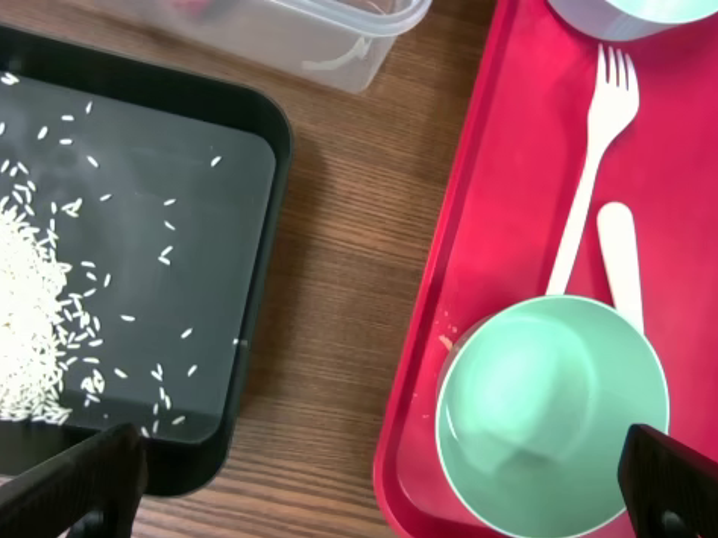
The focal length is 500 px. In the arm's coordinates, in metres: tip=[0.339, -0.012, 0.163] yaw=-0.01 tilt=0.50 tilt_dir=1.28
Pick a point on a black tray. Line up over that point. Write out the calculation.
Black tray: at (170, 119)
Where the gripper would land: (336, 342)
Gap right in the image ≈ -0.085 m
Gap up in the image ≈ 0.115 m
Image right, in the arm's axes = (cos(yaw), sin(yaw)) = (cos(-0.01), sin(-0.01)) = (1.000, -0.010)
Image up, in the arm's axes = (-sin(yaw), cos(yaw)) = (0.010, 1.000)
Move = gap right * image right + gap up * image up = -0.085 * (1.000, -0.010) + 0.115 * (0.010, 1.000) = (-0.084, 0.116) m
Goal = tip + move = (0.339, -0.012) + (-0.084, 0.116) = (0.255, 0.104) m
Distance to move = sqrt((-0.084)^2 + 0.116^2) = 0.143 m
Lined up already (within 0.02 m)? 0.143 >= 0.02, so no
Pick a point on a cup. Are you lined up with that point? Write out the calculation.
Cup: at (556, 379)
Where the gripper would land: (336, 342)
Gap right in the image ≈ 0.124 m
Gap up in the image ≈ -0.022 m
Image right, in the arm's axes = (cos(yaw), sin(yaw)) = (cos(-0.01), sin(-0.01)) = (1.000, -0.010)
Image up, in the arm's axes = (-sin(yaw), cos(yaw)) = (0.010, 1.000)
Move = gap right * image right + gap up * image up = 0.124 * (1.000, -0.010) + (-0.022) * (0.010, 1.000) = (0.124, -0.023) m
Goal = tip + move = (0.339, -0.012) + (0.124, -0.023) = (0.463, -0.035) m
Distance to move = sqrt(0.124^2 + (-0.023)^2) = 0.126 m
Lined up (within 0.02 m)? 0.126 >= 0.02, so no
